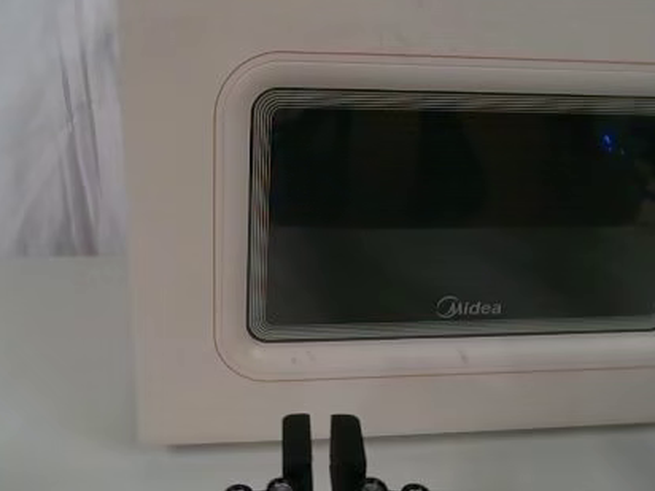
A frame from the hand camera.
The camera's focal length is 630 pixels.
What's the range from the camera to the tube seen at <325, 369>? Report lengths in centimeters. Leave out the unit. Can't see any tube.
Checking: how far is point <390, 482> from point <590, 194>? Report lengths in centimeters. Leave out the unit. 17.5
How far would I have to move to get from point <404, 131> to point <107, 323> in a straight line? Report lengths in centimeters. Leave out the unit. 28.5
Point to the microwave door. <469, 228>
